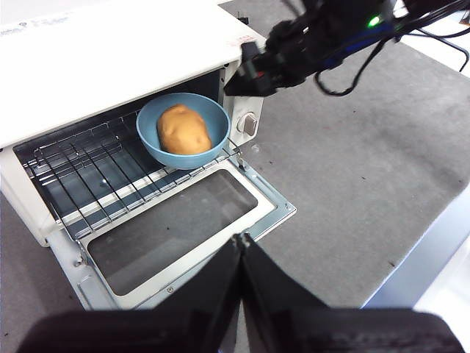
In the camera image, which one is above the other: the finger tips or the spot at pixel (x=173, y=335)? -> The finger tips
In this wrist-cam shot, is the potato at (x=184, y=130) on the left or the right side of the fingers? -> Left
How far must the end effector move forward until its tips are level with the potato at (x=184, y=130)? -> 33.1 cm
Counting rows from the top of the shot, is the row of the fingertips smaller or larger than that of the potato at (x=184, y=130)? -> Larger
